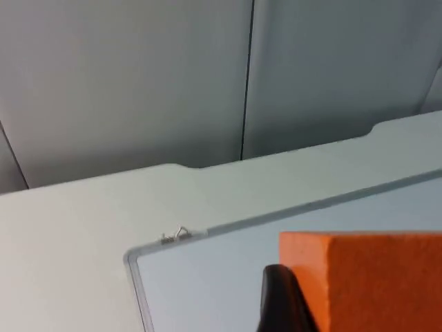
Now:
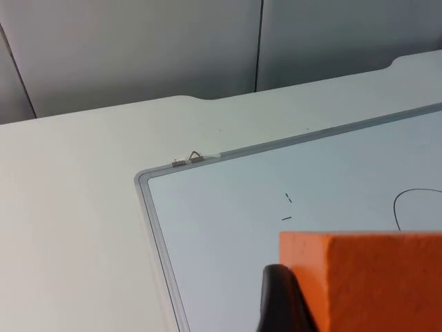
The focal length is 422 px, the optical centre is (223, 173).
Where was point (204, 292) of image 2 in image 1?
out of view
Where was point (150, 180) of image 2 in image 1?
[139, 258]
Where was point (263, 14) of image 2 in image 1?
[249, 89]
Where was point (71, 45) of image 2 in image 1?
[63, 120]
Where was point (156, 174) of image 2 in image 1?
[145, 252]
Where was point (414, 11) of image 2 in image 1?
[393, 81]
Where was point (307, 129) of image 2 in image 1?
[292, 201]
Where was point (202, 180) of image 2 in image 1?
[190, 259]
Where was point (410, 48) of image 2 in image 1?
[390, 112]
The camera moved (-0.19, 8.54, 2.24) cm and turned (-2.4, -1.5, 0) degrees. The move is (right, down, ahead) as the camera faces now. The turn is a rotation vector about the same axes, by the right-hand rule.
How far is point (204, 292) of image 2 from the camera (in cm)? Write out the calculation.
Match in image 1: out of view, so can't triangulate
Estimated depth: about 45.9 cm
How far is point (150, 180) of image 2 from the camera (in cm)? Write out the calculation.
Match in image 1: (139, 258)
Lens distortion: small
Without the rotation = (139, 258) rotated by (2.4, 1.5, 0) degrees = (151, 239)
Disparity in y = 239 - 180 = 59 px
Pixels from centre = 239 - 173 = 66 px
Depth = (focal length * move down - pixels from centre * move ahead) / disparity = (422 * 8.54 - 66 * 2.24) / 59 = (3603.88 - 147.84) / 59 = 3456.04 / 59 = 58.6 cm
